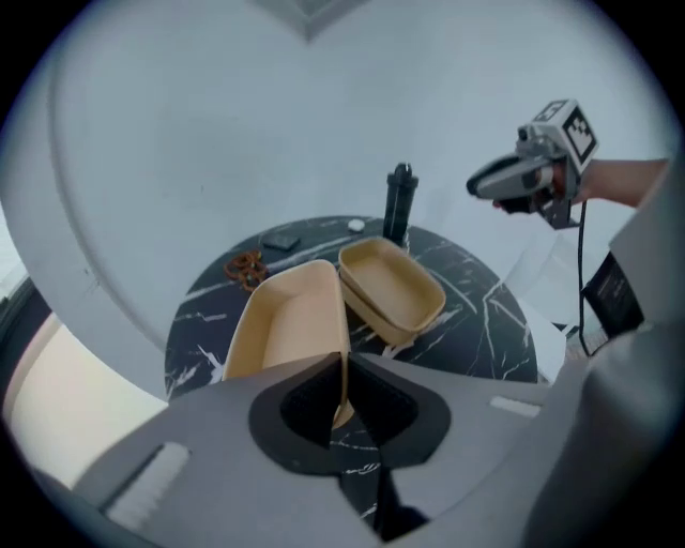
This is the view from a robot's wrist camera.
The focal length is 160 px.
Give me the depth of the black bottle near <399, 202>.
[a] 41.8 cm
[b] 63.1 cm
a
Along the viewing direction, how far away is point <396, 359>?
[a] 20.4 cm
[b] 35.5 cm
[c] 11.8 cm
a
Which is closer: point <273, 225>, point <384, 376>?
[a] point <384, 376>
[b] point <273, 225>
a
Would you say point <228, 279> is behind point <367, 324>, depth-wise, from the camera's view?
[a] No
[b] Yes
b
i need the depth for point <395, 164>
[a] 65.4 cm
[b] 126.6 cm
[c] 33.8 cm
a
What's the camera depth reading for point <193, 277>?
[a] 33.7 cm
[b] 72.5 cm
a
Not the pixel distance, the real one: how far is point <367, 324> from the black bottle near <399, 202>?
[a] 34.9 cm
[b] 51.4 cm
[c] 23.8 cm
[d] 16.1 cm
a
